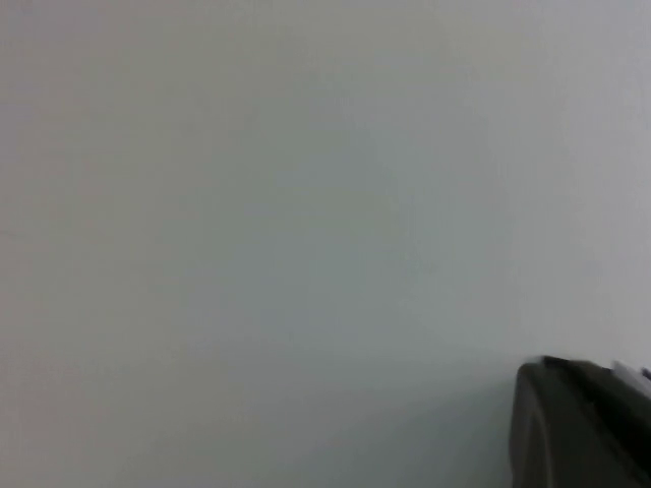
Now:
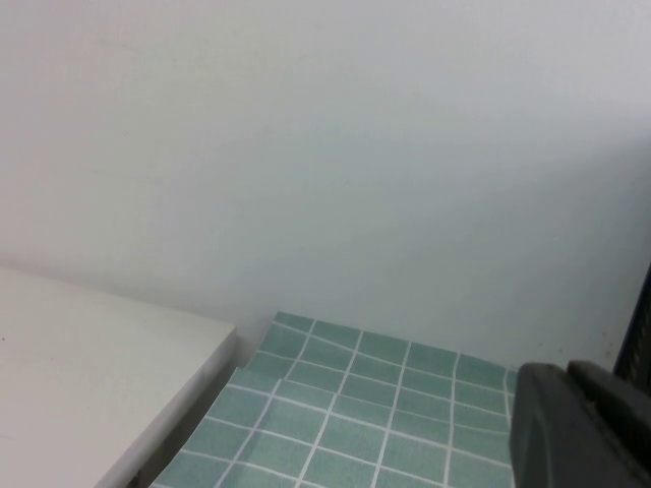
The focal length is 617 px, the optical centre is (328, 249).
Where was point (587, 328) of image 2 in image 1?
out of view
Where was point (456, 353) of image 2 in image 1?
out of view
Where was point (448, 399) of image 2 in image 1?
out of view
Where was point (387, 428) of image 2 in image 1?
out of view
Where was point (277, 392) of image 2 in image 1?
out of view
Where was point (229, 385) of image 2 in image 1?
out of view
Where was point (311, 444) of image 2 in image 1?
out of view
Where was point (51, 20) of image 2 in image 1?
out of view
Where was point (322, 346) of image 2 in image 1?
out of view
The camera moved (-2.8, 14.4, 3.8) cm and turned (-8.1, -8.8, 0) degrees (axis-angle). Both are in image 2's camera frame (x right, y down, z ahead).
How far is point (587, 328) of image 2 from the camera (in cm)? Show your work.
Match in image 1: out of view, so can't triangulate
Estimated depth ≈ 49.8 cm
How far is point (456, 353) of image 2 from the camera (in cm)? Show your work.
Match in image 1: out of view, so can't triangulate
Estimated depth ≈ 53.2 cm
